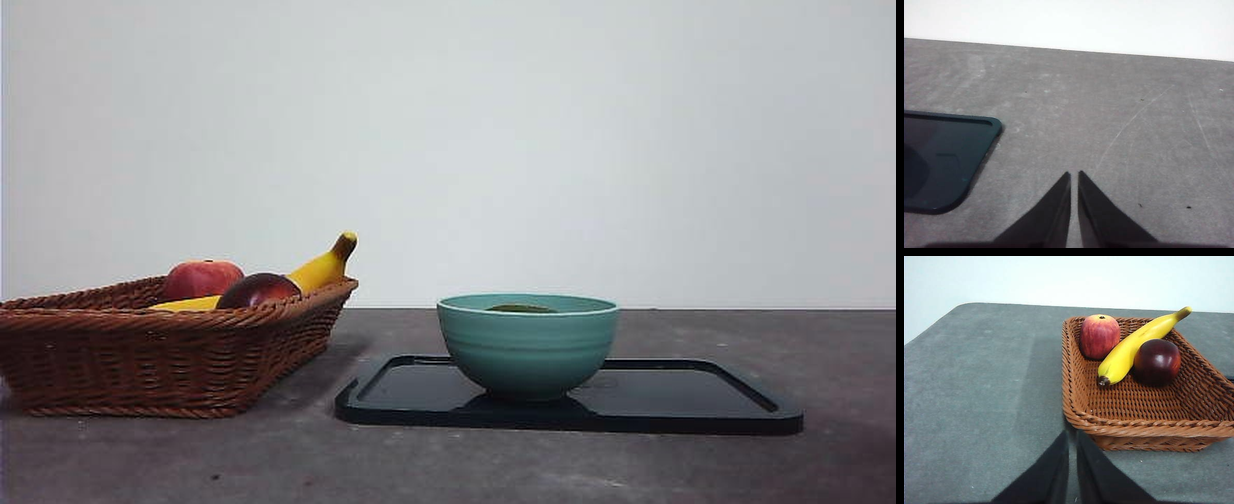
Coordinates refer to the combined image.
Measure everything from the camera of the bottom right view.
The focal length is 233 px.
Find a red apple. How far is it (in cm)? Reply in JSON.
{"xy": [1099, 336], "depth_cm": 37.0}
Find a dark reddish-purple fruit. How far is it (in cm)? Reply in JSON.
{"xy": [1157, 361], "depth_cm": 31.8}
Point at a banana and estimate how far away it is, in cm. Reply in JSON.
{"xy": [1131, 348], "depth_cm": 35.7}
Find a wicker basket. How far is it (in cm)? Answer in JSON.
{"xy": [1136, 427], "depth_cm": 20.7}
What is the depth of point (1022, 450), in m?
0.251
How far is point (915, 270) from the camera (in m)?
0.612
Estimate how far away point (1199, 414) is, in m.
0.287
